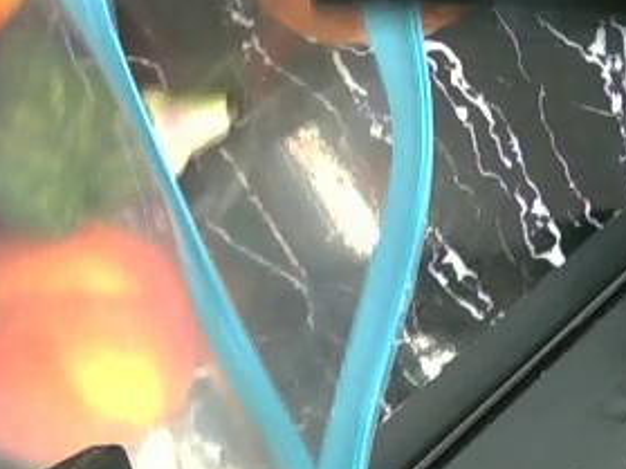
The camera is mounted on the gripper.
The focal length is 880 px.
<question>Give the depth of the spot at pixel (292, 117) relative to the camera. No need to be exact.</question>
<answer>about 43cm</answer>
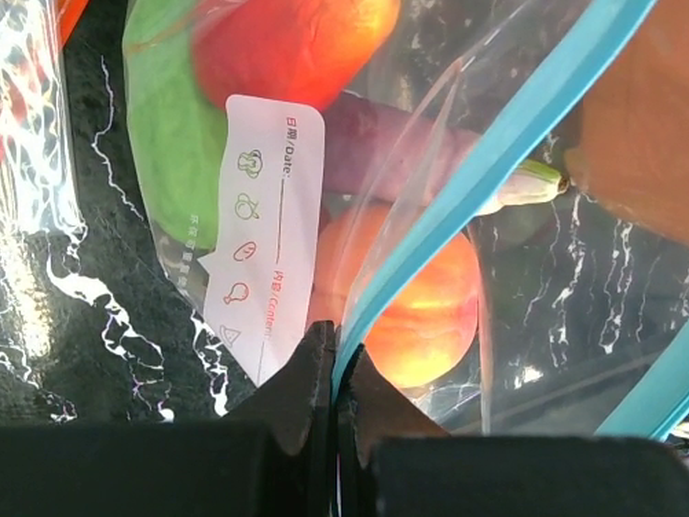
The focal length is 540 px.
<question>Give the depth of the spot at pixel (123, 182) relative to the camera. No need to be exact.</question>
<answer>about 27cm</answer>
